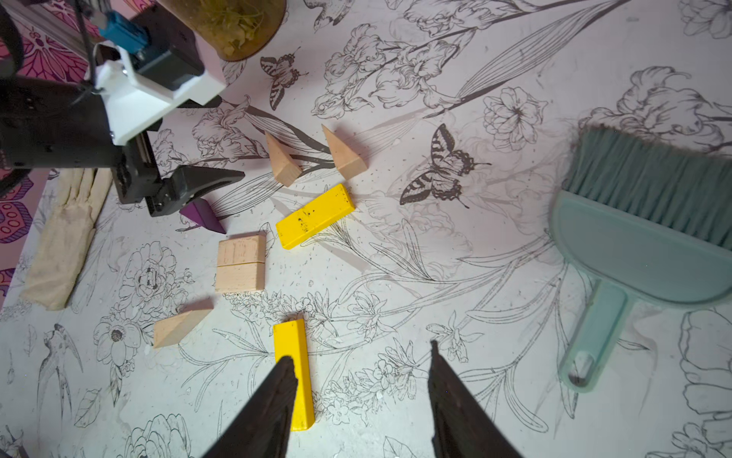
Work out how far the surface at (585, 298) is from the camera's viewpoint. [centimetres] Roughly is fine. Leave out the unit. 21
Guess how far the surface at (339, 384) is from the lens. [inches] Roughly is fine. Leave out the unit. 10
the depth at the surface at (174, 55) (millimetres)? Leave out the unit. 155
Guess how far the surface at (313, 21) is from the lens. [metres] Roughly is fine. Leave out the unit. 0.37
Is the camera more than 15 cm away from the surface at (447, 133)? Yes
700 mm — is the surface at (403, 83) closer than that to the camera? Yes
